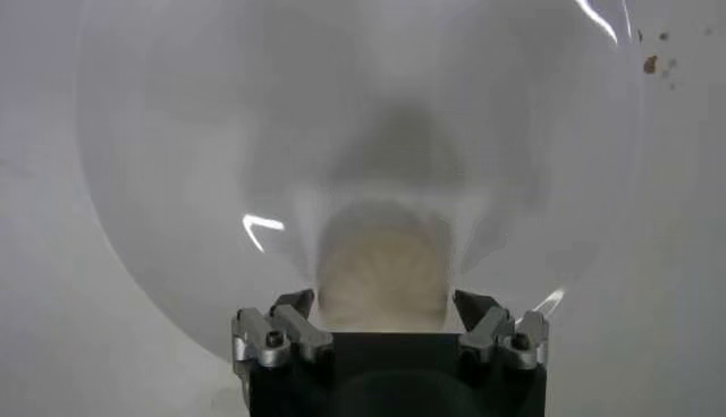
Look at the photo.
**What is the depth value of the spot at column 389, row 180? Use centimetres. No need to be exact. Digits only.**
24

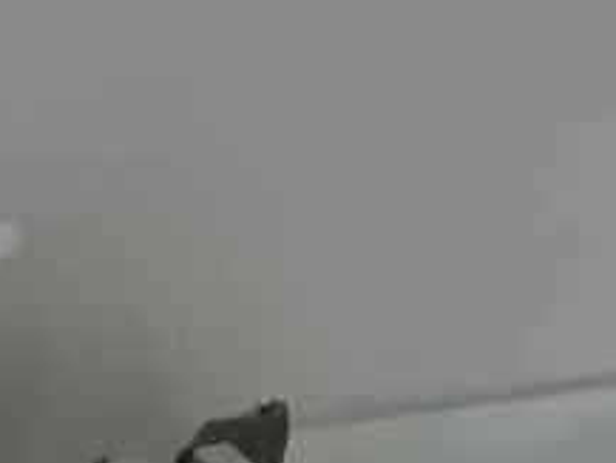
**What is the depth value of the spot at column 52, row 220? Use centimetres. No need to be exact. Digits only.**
77

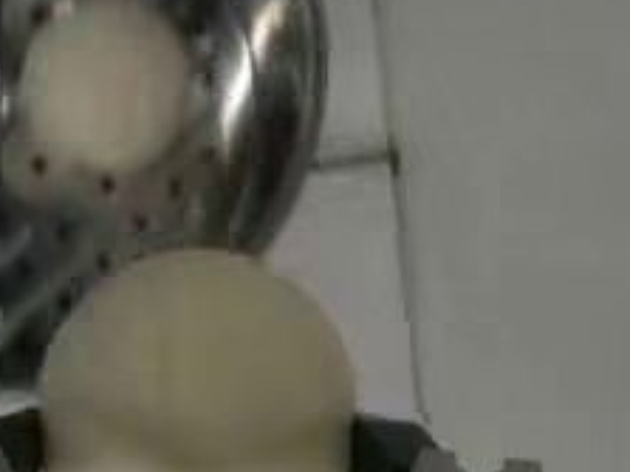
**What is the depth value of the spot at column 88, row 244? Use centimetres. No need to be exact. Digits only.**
40

